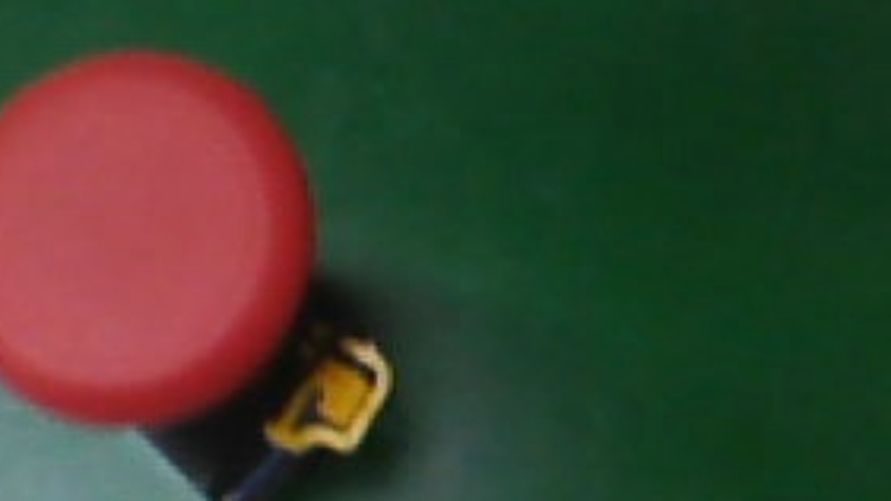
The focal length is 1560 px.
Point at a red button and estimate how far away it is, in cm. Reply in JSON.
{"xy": [131, 236], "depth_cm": 15.7}
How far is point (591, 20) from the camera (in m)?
0.234
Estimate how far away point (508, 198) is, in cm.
22.9
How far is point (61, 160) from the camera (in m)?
0.160
